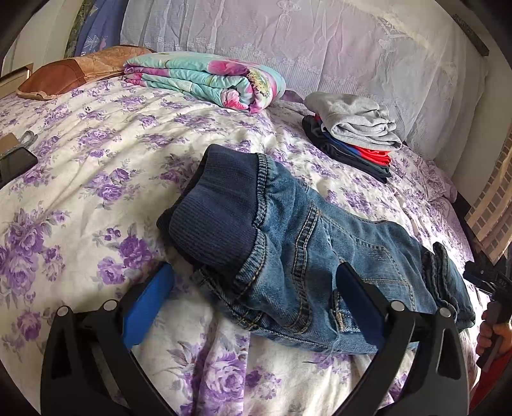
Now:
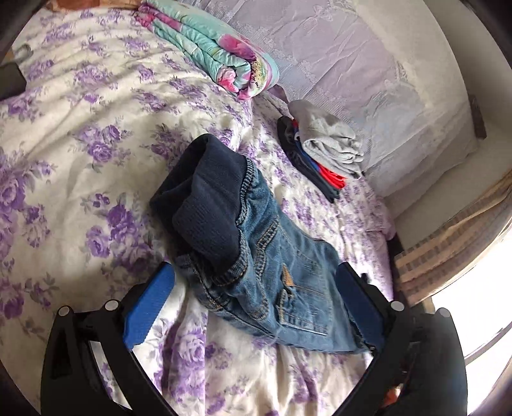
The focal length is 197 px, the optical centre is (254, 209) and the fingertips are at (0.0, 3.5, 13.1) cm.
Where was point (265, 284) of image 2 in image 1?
[311, 286]
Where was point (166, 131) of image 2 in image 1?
[175, 159]
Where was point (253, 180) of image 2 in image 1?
[270, 172]
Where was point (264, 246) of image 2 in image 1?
[305, 243]
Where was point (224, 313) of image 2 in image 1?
[262, 331]
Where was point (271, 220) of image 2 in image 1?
[306, 211]
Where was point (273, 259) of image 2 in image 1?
[321, 254]
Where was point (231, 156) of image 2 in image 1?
[237, 157]
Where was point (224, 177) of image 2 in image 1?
[231, 179]
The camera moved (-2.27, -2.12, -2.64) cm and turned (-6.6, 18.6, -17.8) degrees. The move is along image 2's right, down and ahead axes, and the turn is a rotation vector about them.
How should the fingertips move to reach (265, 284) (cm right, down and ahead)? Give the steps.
In image 1: (311, 286)
Lens distortion: small
Without the rotation = (311, 286) rotated by (6.6, -18.6, 17.8) degrees = (224, 263)
Shift in x = 224 − 265 = -41 px
Pixels from centre = 224 − 254 = -30 px
Depth = (focal length × move right − pixels from centre × move ahead) / shift = (197 × (-2.27) − (-30) × (-2.64)) / (-41) = (-447.19 − 79.2) / (-41) = -526.39 / (-41) = 12.8 cm
Right of the camera ≈ 0.8 cm
Down from the camera ≈ 5.1 cm
From the fingertips = (right, down, depth) − fingertips = (0.8, 5.1, 12.8) − (0.0, 3.5, 13.1) = (0.8, 1.6, -0.3) cm
If I closed now, would that point be between the fingertips? maybe
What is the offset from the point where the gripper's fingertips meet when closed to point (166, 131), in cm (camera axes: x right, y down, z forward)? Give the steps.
In image 1: (175, 159)
Lens distortion: too large to triangulate
Depth ≈ 16.4 cm
Right of the camera ≈ -8.4 cm
Down from the camera ≈ -7.4 cm
From the fingertips = (right, down, depth) − fingertips = (-8.4, -7.4, 16.4) − (0.0, 3.5, 13.1) = (-8.4, -10.9, 3.3) cm
If I closed now, would that point be between the fingertips? no
